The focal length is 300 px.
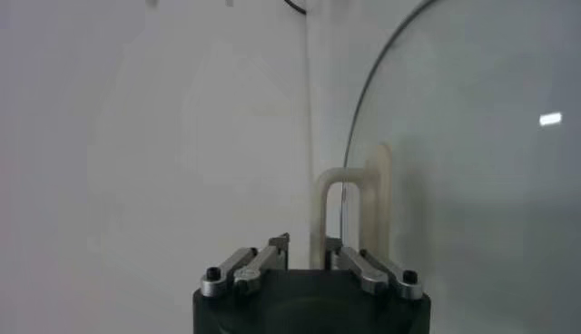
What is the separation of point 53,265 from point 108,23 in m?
0.408

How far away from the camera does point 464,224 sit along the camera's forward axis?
163mm

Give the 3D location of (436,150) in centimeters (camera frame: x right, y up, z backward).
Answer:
(9.0, 1.1, -18.5)

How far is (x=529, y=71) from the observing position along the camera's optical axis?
12.3cm

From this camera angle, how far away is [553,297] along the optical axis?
11.8 centimetres

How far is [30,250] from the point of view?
46.2 centimetres

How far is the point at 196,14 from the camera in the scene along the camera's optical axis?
0.524 meters

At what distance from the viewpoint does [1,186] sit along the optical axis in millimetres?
467

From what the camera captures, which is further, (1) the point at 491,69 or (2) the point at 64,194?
(2) the point at 64,194

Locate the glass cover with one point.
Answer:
[463,154]

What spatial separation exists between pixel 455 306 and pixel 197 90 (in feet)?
1.560

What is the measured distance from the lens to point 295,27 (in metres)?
0.539

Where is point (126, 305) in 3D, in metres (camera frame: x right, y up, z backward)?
(-0.262, -0.217, -0.469)

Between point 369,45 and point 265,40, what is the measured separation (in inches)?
12.10

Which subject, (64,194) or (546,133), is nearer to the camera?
(546,133)

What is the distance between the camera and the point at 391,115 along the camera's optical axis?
0.235 meters

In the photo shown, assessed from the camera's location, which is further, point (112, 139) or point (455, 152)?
point (112, 139)

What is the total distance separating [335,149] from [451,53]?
0.220 m
